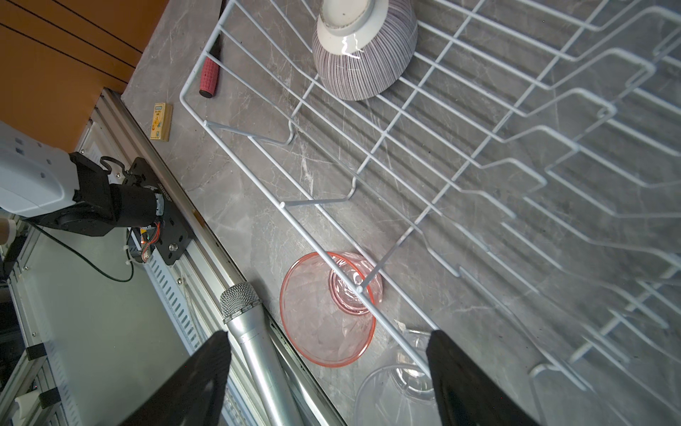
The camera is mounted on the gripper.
Need to know: does aligning with the silver microphone seen at (239, 300) require a leftward move of the jaws?
(A) No (B) Yes
B

What is the remaining forward travel for the fingers to reach the silver microphone seen at (239, 300)?
(A) 151 mm (B) 99 mm
A

